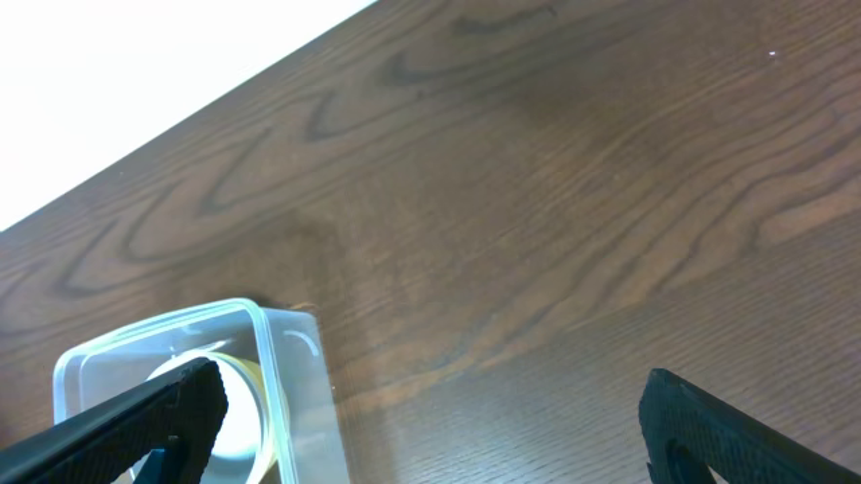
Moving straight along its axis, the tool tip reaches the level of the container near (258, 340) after 16 cm.
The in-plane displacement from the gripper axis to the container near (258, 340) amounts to 11 cm to the left and 11 cm down.
